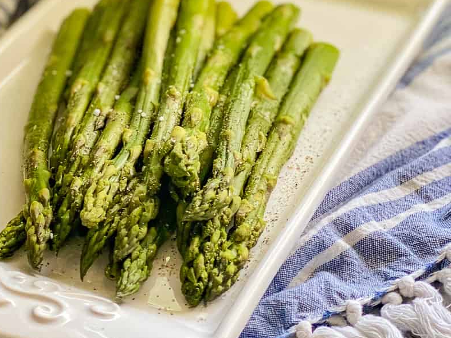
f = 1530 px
The breadth of the bundle of cooked asparagus is about 10.9 cm.
